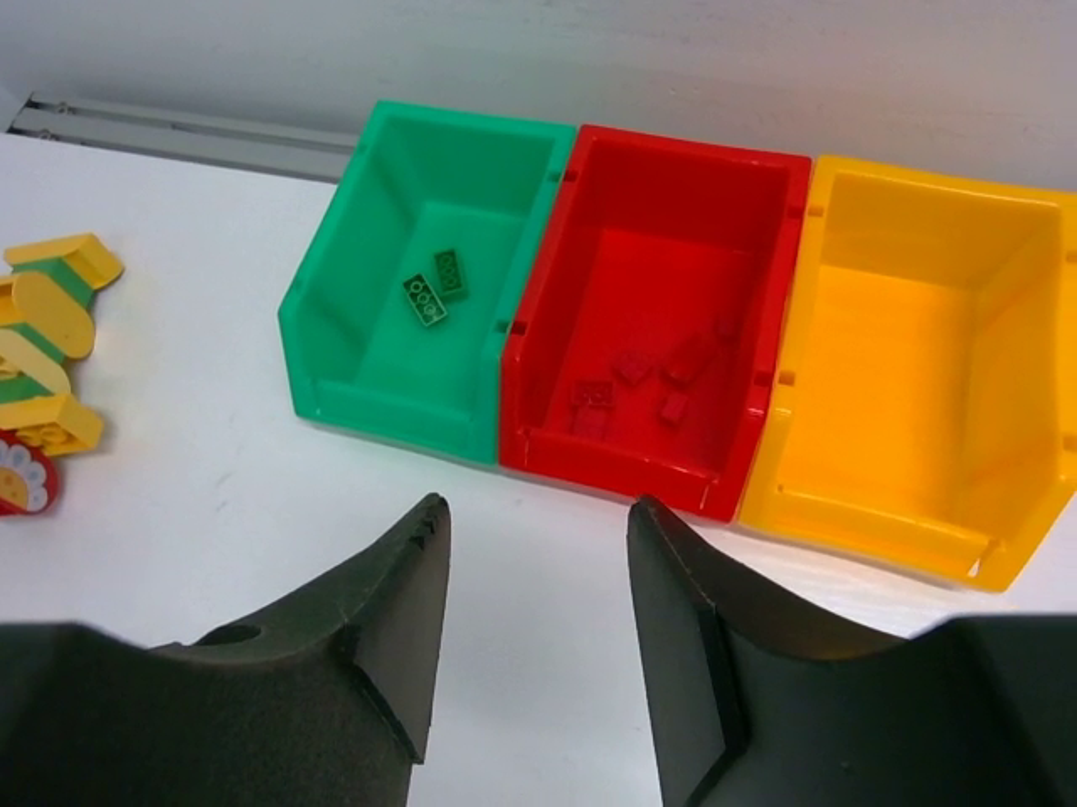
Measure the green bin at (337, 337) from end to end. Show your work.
Actual span ≈ 18.4 cm
Opposite edges: (375, 437), (455, 112)
Apparent span = √((455 − 375)² + (437 − 112)²) = 335 px
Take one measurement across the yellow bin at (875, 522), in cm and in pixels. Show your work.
Actual span ≈ 18.4 cm
Opposite edges: (892, 565), (977, 182)
Apparent span = √((977 − 892)² + (565 − 182)²) = 392 px
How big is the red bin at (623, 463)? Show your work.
Actual span ≈ 18.3 cm
Opposite edges: (610, 493), (679, 140)
Apparent span = √((679 − 610)² + (493 − 140)²) = 360 px
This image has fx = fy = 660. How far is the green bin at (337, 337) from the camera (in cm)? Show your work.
Depth = focal length × actual span ÷ apparent span = 660 × 18.4 ÷ 335 = 36.3 cm
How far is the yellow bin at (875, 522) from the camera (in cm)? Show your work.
Depth = focal length × actual span ÷ apparent span = 660 × 18.4 ÷ 392 = 31.0 cm
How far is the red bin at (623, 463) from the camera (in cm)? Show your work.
Depth = focal length × actual span ÷ apparent span = 660 × 18.3 ÷ 360 = 33.5 cm
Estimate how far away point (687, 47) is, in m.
0.375
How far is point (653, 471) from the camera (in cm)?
31.8
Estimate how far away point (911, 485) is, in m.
0.337
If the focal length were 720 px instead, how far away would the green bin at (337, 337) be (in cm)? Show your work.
Depth = focal length × actual span ÷ apparent span = 720 × 18.4 ÷ 335 = 39.5 cm
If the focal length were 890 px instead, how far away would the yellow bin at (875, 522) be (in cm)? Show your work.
Depth = focal length × actual span ÷ apparent span = 890 × 18.4 ÷ 392 = 41.8 cm
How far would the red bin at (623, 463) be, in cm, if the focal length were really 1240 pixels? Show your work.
Depth = focal length × actual span ÷ apparent span = 1240 × 18.3 ÷ 360 = 63.0 cm
